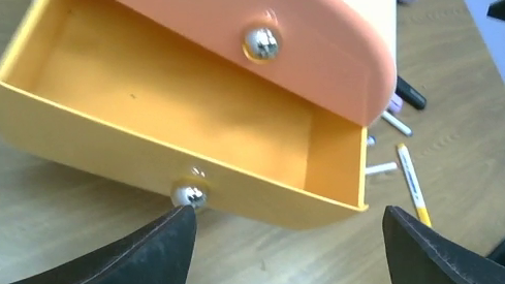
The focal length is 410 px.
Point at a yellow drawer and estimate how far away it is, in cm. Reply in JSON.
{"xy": [97, 91], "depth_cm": 27.2}
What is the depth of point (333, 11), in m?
0.213
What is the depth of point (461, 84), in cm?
74.1
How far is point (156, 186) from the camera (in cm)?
26.3
